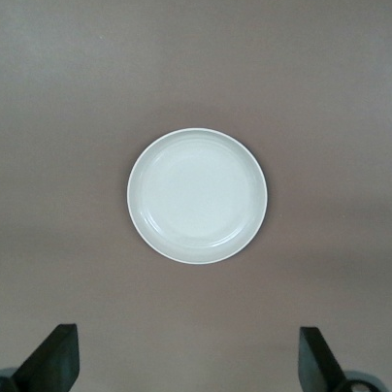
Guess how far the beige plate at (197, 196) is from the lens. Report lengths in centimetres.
Roughly 55.5 cm.
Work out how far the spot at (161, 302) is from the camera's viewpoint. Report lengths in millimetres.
I'd say 602 mm.
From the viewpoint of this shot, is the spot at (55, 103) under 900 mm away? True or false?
true
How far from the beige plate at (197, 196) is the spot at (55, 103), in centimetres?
Estimated: 24.1 cm.
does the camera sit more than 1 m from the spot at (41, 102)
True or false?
false
